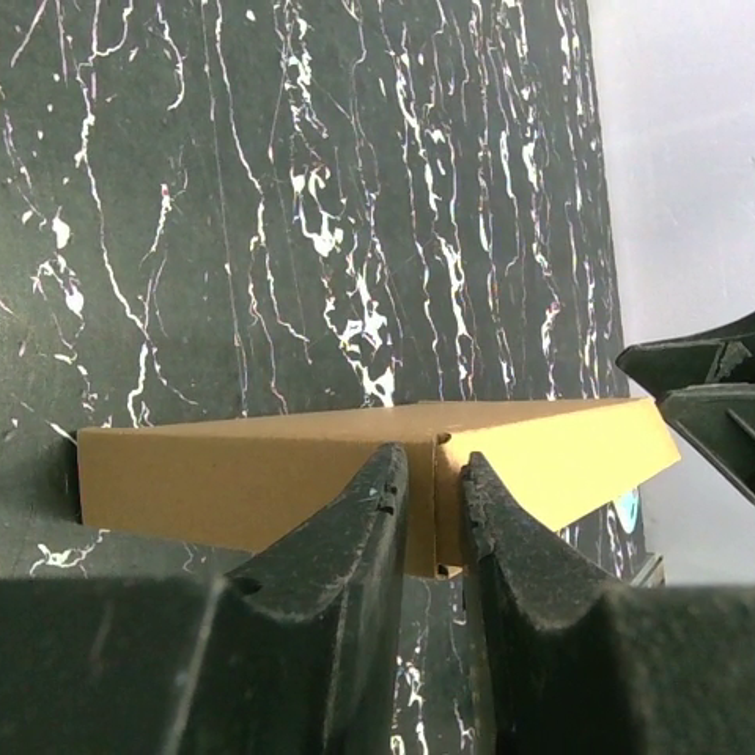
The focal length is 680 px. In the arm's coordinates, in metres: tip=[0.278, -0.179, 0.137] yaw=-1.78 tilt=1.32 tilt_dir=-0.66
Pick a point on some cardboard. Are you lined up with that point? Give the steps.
Cardboard: at (217, 483)
Where the gripper would land if it went straight down: (266, 470)
Gap right in the image ≈ -0.003 m
Gap up in the image ≈ -0.003 m
Image right, in the arm's axes = (cos(yaw), sin(yaw)) = (cos(-1.78), sin(-1.78)) = (-0.208, -0.978)
Image up, in the arm's axes = (-sin(yaw), cos(yaw)) = (0.978, -0.208)
Move = gap right · image right + gap up · image up = -0.003 · (-0.208, -0.978) + (-0.003) · (0.978, -0.208) = (-0.002, 0.004) m
Goal = tip + move = (0.278, -0.179) + (-0.002, 0.004) = (0.276, -0.175) m
Length of the move = √((-0.002)² + 0.004²) = 0.004 m
Lined up (within 0.02 m)? 0.004 < 0.02, so yes
